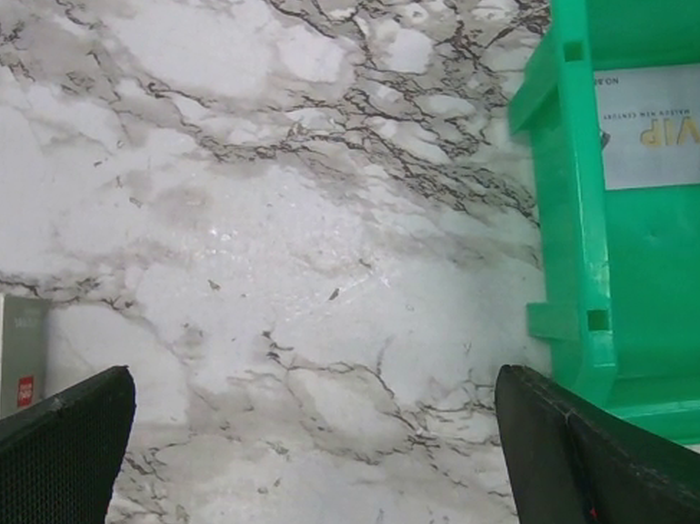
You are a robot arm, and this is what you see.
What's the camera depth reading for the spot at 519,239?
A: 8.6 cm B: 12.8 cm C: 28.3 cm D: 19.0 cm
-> C
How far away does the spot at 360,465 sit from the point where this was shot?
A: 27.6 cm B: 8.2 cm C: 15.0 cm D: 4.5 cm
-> A
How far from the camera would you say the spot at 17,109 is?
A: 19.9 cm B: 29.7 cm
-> B
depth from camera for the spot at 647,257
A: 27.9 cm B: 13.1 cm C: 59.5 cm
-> A
